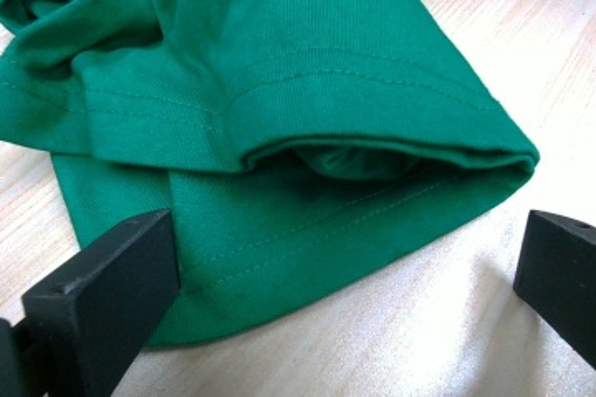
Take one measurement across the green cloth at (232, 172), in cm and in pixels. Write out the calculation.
Real size ≈ 12.7 cm
Endpoints: (57, 172), (532, 172)
Apparent size = 532 - 57 = 475 px
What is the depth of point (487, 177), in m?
0.10
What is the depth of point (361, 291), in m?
0.10
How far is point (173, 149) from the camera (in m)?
0.09
